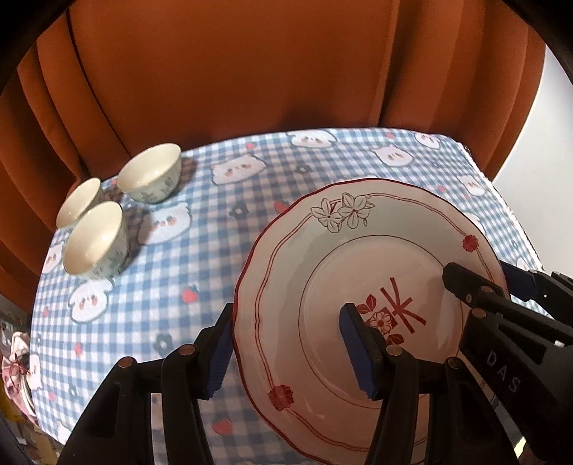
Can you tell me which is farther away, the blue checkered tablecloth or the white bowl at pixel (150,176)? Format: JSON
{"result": "white bowl"}
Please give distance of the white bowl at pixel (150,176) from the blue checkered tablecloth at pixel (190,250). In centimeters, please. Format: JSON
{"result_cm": 18.5}
